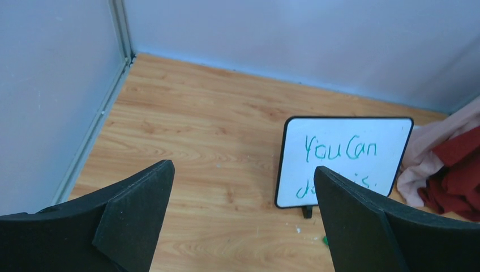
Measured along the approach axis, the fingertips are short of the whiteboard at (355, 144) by 0.24 metres.
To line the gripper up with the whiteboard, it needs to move 0.23 metres right.
